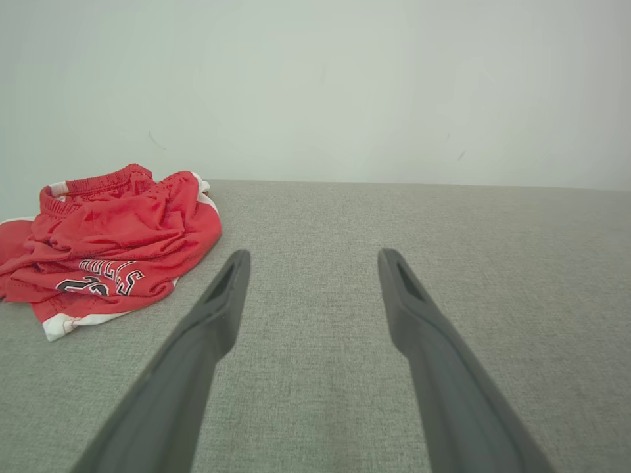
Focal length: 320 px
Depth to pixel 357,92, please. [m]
0.554 metres
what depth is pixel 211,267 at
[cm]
27.4 centimetres
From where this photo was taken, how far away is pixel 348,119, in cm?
57.5 centimetres
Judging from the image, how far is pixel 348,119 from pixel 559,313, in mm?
451 millimetres
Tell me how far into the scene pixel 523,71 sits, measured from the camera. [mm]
537 millimetres
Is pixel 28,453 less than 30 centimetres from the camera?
yes
